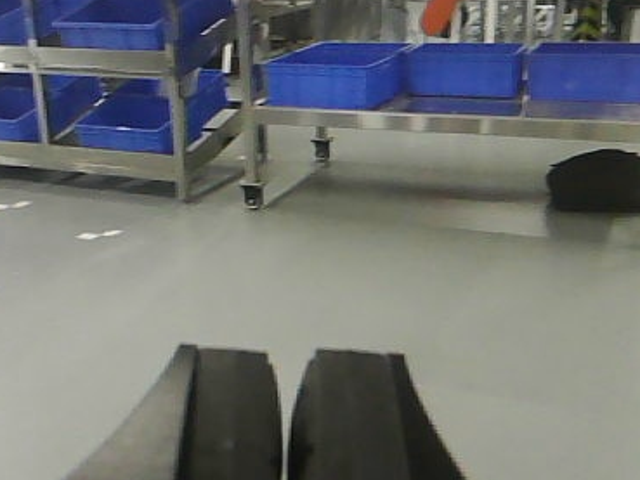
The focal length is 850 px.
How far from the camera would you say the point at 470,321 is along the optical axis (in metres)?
2.18

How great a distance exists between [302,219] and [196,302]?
0.70 m

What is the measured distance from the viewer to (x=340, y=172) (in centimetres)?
339.0

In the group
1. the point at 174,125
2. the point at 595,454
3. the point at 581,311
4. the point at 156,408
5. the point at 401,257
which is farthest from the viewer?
the point at 174,125

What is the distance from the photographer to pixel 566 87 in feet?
9.61

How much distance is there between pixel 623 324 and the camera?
216.7cm

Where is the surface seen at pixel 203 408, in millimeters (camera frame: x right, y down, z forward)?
(-13, 19, 98)

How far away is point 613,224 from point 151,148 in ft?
5.24

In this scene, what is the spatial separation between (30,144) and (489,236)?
70.08 inches

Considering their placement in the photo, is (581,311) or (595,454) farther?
(581,311)

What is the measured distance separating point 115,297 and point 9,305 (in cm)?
28.5

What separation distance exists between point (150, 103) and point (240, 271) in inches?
45.35

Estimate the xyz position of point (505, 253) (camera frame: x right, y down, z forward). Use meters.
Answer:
(0.552, 0.041, 2.606)

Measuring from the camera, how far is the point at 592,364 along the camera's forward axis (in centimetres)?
197.8

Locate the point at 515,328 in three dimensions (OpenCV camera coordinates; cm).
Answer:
(47.9, 21.7, 214.8)

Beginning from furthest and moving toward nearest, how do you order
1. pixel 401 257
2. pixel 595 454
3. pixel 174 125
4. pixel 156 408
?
pixel 174 125 > pixel 401 257 > pixel 595 454 > pixel 156 408

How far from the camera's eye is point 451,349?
80.69 inches

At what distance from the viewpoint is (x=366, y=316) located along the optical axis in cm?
221.4

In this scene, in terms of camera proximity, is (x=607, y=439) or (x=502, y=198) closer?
(x=607, y=439)

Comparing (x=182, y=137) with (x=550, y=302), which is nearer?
(x=550, y=302)

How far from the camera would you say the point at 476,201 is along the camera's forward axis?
9.978 feet

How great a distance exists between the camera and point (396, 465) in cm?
8.8

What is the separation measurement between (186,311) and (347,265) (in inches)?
20.84
